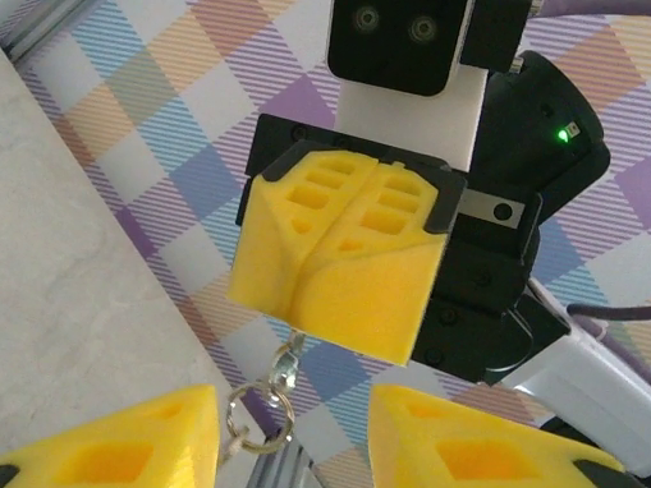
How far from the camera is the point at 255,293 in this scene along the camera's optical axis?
11.3 centimetres

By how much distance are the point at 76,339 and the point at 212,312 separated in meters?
0.295

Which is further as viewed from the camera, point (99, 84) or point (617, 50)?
point (99, 84)

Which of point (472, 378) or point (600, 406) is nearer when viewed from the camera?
point (472, 378)

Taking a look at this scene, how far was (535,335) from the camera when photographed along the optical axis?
12.13 inches

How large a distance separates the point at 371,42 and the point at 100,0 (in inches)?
28.60

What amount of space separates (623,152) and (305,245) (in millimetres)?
714

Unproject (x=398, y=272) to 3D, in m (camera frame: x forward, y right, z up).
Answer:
(0.109, 0.015, -0.006)

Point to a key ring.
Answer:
(261, 404)

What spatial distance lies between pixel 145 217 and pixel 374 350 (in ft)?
2.424

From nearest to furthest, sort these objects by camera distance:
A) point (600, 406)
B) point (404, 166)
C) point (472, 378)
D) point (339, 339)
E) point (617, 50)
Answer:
point (339, 339), point (404, 166), point (472, 378), point (600, 406), point (617, 50)

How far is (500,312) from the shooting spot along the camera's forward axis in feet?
0.556

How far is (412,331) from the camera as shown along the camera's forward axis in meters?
0.115

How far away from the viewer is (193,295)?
0.804 m

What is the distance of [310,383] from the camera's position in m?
0.817

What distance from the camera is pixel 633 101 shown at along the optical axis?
669 millimetres

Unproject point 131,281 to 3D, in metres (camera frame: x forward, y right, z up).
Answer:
(0.664, -0.263, -0.051)

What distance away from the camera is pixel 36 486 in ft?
0.193
